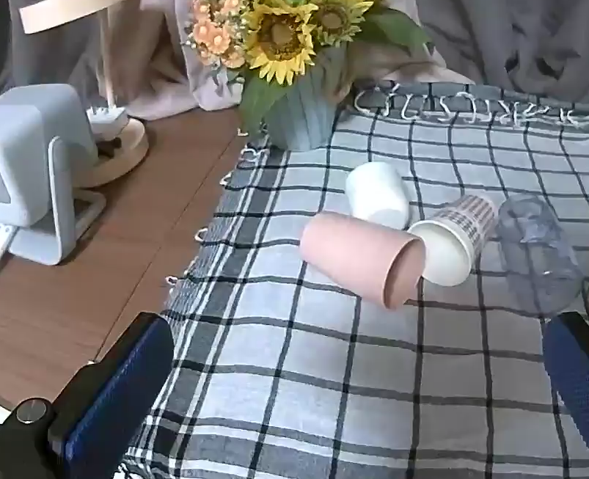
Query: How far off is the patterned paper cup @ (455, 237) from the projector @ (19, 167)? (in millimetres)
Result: 442 mm
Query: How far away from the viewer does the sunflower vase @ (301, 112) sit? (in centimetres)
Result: 59.2 cm
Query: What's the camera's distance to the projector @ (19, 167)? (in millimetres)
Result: 408 mm
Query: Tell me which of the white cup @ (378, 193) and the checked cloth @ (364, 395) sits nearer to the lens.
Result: The checked cloth
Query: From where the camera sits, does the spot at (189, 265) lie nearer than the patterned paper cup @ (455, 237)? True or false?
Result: False
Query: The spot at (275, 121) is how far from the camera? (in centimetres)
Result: 61.3 cm
